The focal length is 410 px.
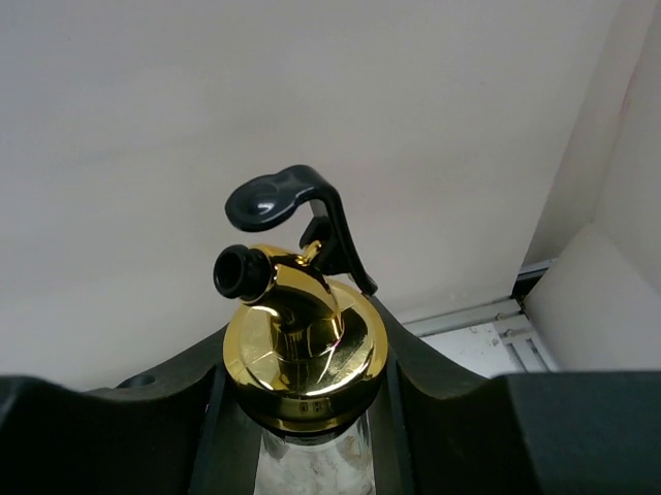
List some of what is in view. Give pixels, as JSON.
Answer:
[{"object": "glass cruet", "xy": [296, 336]}]

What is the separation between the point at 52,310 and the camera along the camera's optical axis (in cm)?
46.0

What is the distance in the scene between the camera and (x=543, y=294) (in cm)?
61.0

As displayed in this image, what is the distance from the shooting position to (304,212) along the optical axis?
43.5 cm

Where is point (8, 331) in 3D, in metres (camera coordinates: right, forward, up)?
(-0.379, 0.472, -0.095)

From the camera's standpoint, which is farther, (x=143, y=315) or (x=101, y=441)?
(x=143, y=315)

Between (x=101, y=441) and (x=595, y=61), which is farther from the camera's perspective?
(x=595, y=61)

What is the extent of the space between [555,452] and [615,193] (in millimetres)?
542

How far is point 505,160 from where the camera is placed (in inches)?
16.97

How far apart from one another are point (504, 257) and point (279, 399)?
0.528 metres

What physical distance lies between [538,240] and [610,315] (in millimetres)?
124

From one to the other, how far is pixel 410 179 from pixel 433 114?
7.3 centimetres

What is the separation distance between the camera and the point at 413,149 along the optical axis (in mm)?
399

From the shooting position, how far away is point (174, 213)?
15.67 inches

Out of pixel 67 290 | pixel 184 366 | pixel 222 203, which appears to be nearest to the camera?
pixel 184 366

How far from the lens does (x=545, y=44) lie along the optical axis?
349 millimetres

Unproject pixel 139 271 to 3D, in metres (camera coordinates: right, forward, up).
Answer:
(-0.210, 0.443, -0.023)

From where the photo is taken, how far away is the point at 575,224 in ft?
1.750
